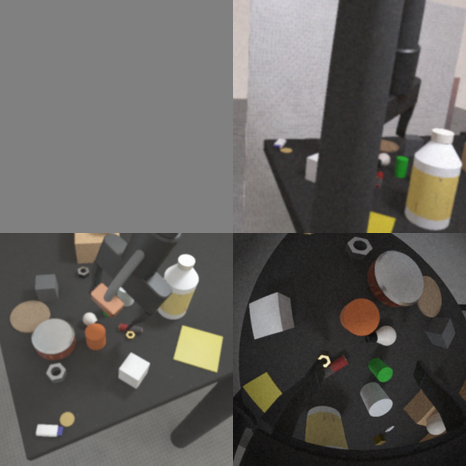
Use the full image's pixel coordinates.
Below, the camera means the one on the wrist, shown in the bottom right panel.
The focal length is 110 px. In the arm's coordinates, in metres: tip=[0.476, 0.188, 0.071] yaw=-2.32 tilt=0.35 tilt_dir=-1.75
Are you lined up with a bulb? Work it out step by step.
Bulb: pixel (382, 336)
Where the gripper would land: (356, 351)
Offset right in the image ≈ 0.029 m
Offset up in the image ≈ 0.027 m
Image right, in the arm's axes = (cos(yaw), sin(yaw)) = (cos(-2.32), sin(-2.32)) = (-0.681, -0.732)
Image up, in the arm's axes = (-sin(yaw), cos(yaw)) = (0.732, -0.681)
Move = offset right · image right + offset up · image up = 0.029 · (-0.681, -0.732) + 0.027 · (0.732, -0.681) = (0.000, -0.040) m
New position = tip + move = (0.476, 0.188) + (0.000, -0.040) = (0.476, 0.148) m
Length of the move = √(0.000² + (-0.040)²) = 0.040 m
Lined up (within 0.02 m)? 0.040 ≥ 0.02, so no
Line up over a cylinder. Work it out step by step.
Cylinder: pixel (380, 369)
Where the gripper would land: (356, 351)
Offset right in the image ≈ 0.024 m
Offset up in the image ≈ -0.015 m
Image right, in the arm's axes = (cos(yaw), sin(yaw)) = (cos(-2.32), sin(-2.32)) = (-0.681, -0.732)
Image up, in the arm's axes = (-sin(yaw), cos(yaw)) = (0.732, -0.681)
Move = offset right · image right + offset up · image up = 0.024 · (-0.681, -0.732) + (-0.015) · (0.732, -0.681) = (-0.027, -0.007) m
New position = tip + move = (0.476, 0.188) + (-0.027, -0.007) = (0.449, 0.181) m
Length of the move = √((-0.027)² + (-0.007)²) = 0.028 m
Lined up already (within 0.02 m)? 0.028 ≥ 0.02, so no
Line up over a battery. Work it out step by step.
Battery: pixel (335, 366)
Where the gripper would land: (356, 351)
Offset right in the image ≈ -0.033 m
Offset up in the image ≈ -0.013 m
Image right, in the arm's axes = (cos(yaw), sin(yaw)) = (cos(-2.32), sin(-2.32)) = (-0.681, -0.732)
Image up, in the arm's axes = (-sin(yaw), cos(yaw)) = (0.732, -0.681)
Move = offset right · image right + offset up · image up = -0.033 · (-0.681, -0.732) + (-0.013) · (0.732, -0.681) = (0.013, 0.033) m
New position = tip + move = (0.476, 0.188) + (0.013, 0.033) = (0.489, 0.221) m
Length of the move = √(0.013² + 0.033²) = 0.035 m
Lined up already (within 0.02 m)? 0.035 ≥ 0.02, so no
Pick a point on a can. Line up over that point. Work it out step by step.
Can: pixel (396, 279)
Where the gripper would land: (356, 351)
Offset right in the image ≈ 0.041 m
Offset up in the image ≈ 0.103 m
Image right, in the arm's axes = (cos(yaw), sin(yaw)) = (cos(-2.32), sin(-2.32)) = (-0.681, -0.732)
Image up, in the arm's axes = (-sin(yaw), cos(yaw)) = (0.732, -0.681)
Move = offset right · image right + offset up · image up = 0.041 · (-0.681, -0.732) + 0.103 · (0.732, -0.681) = (0.047, -0.100) m
New position = tip + move = (0.476, 0.188) + (0.047, -0.100) = (0.523, 0.088) m
Length of the move = √(0.047² + (-0.100)²) = 0.110 m
Lined up already (within 0.02 m)? 0.110 ≥ 0.02, so no
